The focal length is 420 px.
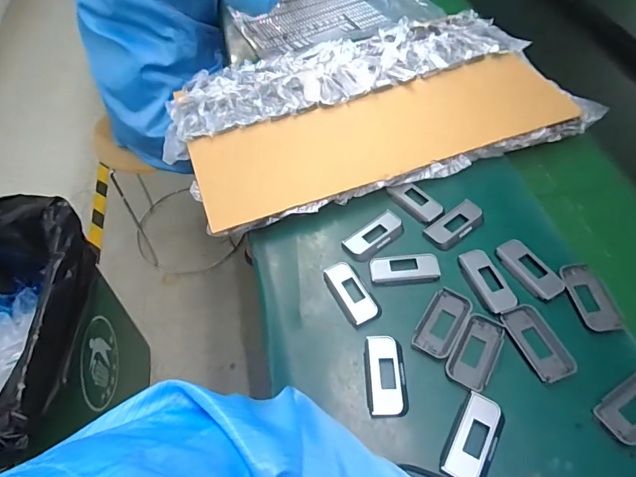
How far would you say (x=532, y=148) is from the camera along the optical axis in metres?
0.60

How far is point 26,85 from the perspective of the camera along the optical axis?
6.041 ft

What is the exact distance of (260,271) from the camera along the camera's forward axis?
0.49m

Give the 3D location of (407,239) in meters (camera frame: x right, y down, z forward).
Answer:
(0.105, 0.001, 0.502)

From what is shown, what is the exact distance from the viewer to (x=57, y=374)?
604mm

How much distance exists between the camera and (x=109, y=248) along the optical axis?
1363mm

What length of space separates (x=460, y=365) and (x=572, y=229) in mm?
245

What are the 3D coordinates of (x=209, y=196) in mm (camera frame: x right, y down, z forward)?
(-138, -52, 533)

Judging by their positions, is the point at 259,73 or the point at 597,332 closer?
the point at 597,332

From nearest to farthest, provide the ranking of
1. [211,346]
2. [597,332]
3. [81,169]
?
[597,332] < [211,346] < [81,169]

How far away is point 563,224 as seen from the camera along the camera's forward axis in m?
0.53

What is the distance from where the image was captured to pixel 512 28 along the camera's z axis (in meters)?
1.20

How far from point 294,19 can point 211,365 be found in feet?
2.91

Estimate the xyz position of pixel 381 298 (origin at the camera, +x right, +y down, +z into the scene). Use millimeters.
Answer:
(69, 65, 465)

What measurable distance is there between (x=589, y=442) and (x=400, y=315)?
0.19 metres

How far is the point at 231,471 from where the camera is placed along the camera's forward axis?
0.27m

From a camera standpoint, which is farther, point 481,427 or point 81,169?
point 81,169

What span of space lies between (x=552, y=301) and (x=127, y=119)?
2.655ft

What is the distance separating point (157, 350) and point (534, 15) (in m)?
1.37

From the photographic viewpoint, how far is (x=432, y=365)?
42.0cm

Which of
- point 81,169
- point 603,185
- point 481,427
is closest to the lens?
point 481,427

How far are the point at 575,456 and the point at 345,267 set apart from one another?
0.885 feet
